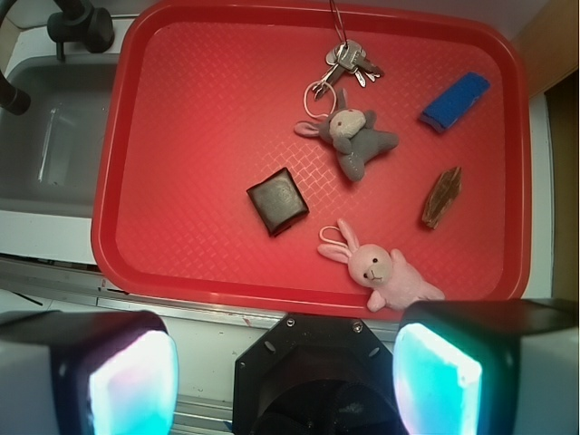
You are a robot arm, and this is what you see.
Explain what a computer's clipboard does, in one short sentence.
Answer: It temporarily holds data that has been copied or cut so it can be pasted elsewhere.
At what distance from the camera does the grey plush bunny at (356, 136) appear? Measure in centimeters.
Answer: 26.1 cm
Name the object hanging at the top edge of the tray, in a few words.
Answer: A bunch of keys
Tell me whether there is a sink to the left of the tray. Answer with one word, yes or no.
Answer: Yes
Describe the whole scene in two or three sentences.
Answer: A red tray sits beside a grey sink, holding a few small items including two plush toys, a blue object, a dark square object and a brown object. A bunch of keys hangs over the top of the tray. Parts of the gripper, with brightly glowing areas, show along the bottom of the view.
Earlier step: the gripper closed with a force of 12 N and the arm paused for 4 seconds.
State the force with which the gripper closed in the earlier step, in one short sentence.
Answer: The gripper closed with a force of 12 N.
